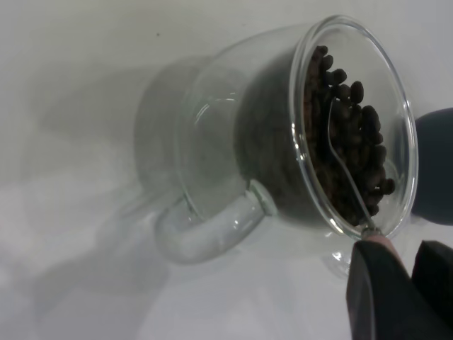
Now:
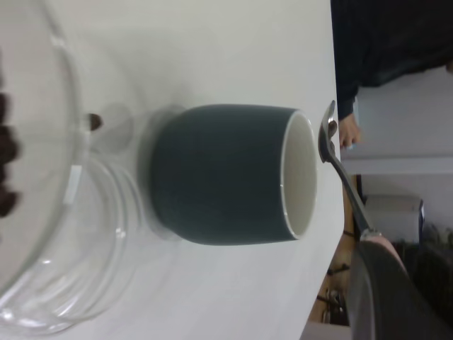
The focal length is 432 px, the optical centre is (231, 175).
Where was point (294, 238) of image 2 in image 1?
out of view
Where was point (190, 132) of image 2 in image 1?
[430, 136]
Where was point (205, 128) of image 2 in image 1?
[443, 131]
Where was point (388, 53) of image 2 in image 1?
out of view
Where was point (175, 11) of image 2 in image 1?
[396, 43]
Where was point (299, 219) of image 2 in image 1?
out of view
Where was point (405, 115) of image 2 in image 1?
out of view
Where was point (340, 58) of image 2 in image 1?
out of view
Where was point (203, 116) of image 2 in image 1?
[438, 122]
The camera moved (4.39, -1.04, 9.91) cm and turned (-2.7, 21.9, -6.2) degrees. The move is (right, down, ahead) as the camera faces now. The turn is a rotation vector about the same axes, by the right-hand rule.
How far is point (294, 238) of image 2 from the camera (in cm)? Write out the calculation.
Match in image 1: out of view, so can't triangulate
Estimated depth ≈ 26.0 cm
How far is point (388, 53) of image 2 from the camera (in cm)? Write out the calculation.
Match in image 1: out of view, so can't triangulate
Estimated depth ≈ 115.1 cm
